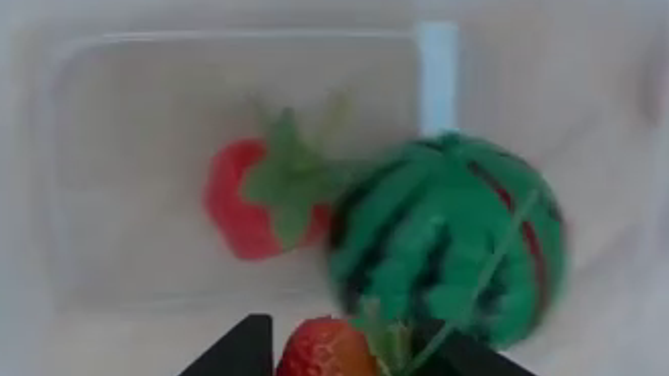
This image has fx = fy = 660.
Input: The green striped melon would vanish from the frame earliest under a pan in which direction, left or right?
Output: left
Input: If x were measured leftward from the right edge, which of the green striped melon and the image centre would have the higher x, the object or the centre?
Output: the centre
